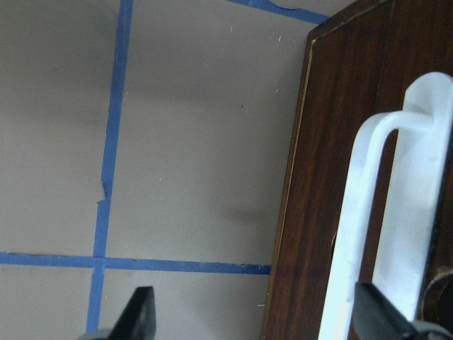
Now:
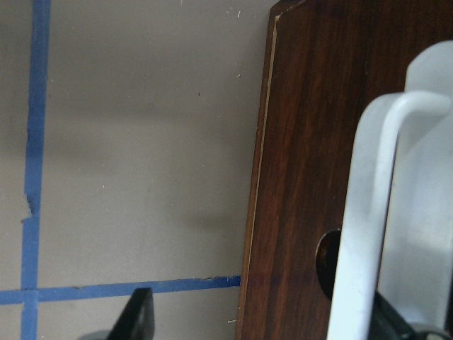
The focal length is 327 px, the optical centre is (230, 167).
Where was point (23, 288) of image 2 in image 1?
[94, 256]
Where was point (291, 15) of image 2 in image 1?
[324, 40]
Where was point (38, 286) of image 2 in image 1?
[106, 255]
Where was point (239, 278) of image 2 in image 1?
[269, 267]
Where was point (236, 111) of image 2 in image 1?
[273, 121]
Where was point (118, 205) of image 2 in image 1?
[171, 195]
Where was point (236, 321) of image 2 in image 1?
[264, 305]
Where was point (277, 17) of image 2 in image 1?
[313, 41]
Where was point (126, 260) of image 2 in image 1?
[174, 241]
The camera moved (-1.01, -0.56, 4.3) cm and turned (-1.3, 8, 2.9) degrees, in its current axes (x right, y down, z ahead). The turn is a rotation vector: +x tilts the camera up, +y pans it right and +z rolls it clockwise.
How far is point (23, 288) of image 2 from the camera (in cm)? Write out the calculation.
Match in image 1: (94, 256)
Lens distortion: small
Corrected for the turn = (94, 256) rotated by (1.3, -8, -2.9) degrees = (43, 262)
Shift in y = 262 − 288 = -26 px
Pixels from centre = 262 − 167 = 95 px
Depth = (focal length × move down − pixels from centre × move ahead) / shift = (327 × (-0.56) − 95 × 4.3) / (-26) = (-183.12 − 408.5) / (-26) = -591.62 / (-26) = 22.8 cm
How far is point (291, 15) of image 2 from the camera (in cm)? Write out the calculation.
Match in image 1: (324, 40)
Lens distortion: small
Corrected for the turn = (324, 40) rotated by (1.3, -8, -2.9) degrees = (270, 32)
Shift in x = 270 − 291 = -21 px
Pixels from centre = 270 − 230 = 40 px
Depth = (focal length × move right − pixels from centre × move ahead) / shift = (327 × (-1.01) − 40 × 4.3) / (-21) = (-330.27 − 172) / (-21) = -502.27 / (-21) = 23.9 cm
